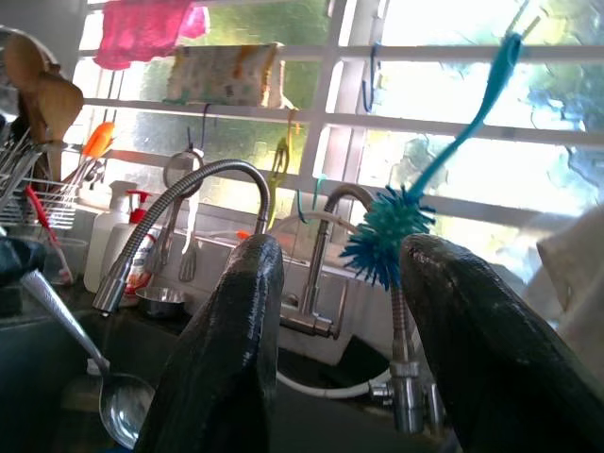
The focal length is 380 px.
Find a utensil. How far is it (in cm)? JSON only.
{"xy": [158, 302], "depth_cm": 59.0}
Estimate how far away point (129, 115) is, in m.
0.769
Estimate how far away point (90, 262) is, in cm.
66.5
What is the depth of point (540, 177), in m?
0.478
